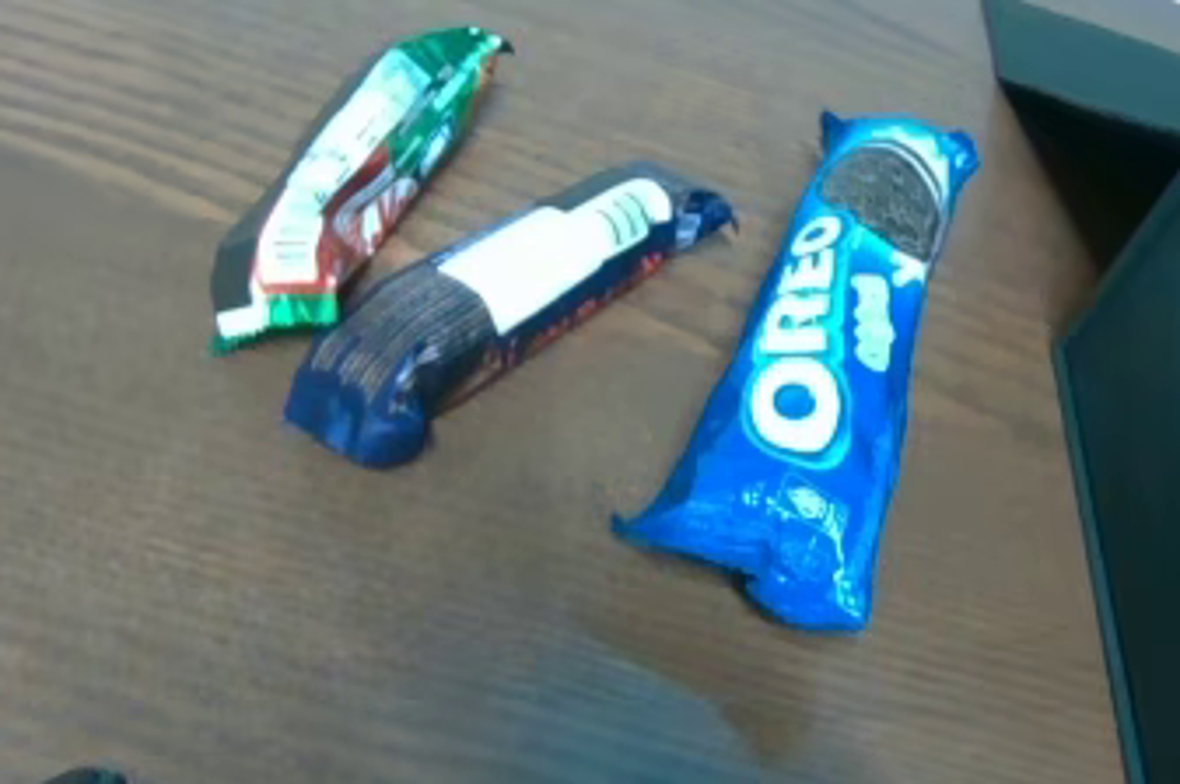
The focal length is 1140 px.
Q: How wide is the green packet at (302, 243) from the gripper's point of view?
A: I'd say 3.2 cm.
